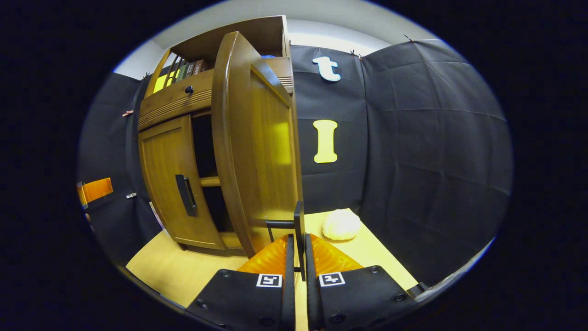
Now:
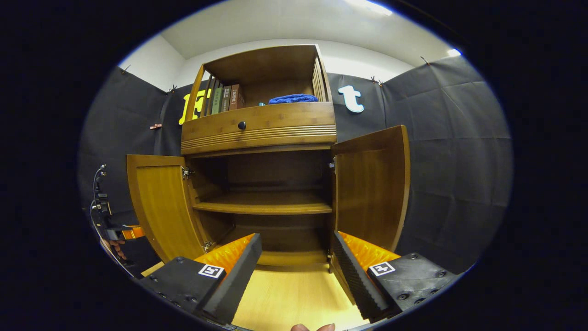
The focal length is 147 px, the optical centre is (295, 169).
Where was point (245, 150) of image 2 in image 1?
[194, 114]
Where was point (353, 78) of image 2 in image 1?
[331, 50]
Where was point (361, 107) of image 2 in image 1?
[337, 76]
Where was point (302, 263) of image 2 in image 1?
hidden
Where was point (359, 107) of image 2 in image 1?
[335, 76]
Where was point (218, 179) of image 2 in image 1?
hidden
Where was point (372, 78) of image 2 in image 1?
[351, 52]
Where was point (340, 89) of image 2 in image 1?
[314, 59]
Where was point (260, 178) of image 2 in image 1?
hidden
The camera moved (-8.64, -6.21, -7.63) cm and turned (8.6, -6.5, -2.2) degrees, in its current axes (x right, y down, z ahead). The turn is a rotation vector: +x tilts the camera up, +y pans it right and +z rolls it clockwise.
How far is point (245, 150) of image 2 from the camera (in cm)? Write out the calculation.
Match in image 1: (194, 114)
Lens distortion: too large to triangulate
Depth ≈ 44.2 cm
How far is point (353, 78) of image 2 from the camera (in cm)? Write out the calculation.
Match in image 1: (331, 50)
Lens distortion: too large to triangulate
Depth ≈ 100.9 cm
